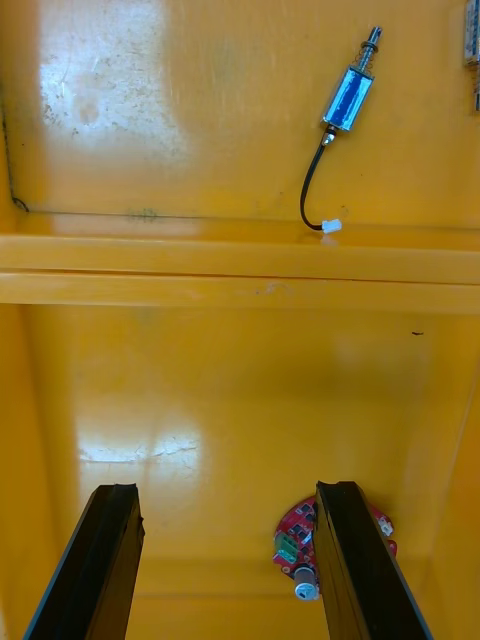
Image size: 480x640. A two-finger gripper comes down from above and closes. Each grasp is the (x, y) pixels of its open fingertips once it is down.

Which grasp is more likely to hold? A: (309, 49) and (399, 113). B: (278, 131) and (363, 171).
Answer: A

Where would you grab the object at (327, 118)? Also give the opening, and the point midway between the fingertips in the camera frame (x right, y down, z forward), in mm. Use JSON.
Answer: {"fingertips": [[325, 63], [383, 98]], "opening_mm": 37, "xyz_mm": [67, -123, 209]}

